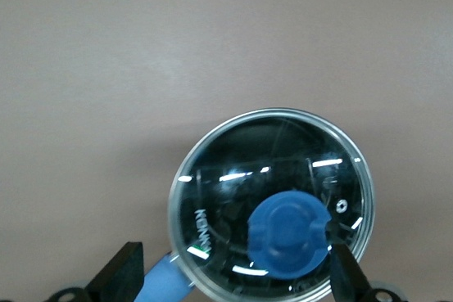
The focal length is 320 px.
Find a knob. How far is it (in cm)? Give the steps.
Position in the image: (288, 234)
Edges: (288, 279), (290, 190)
Size in pixels = sqrt((290 - 288)^2 + (279 - 190)^2) = 89 px
Real size: about 5.9 cm
Depth = focal length * real size / size in pixels = 320 * 5.9 / 89 = 21.2 cm
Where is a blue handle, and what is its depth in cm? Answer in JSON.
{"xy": [157, 298], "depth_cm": 25.5}
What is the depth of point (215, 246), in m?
0.261
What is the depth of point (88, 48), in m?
0.310
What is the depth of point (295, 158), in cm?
26.7
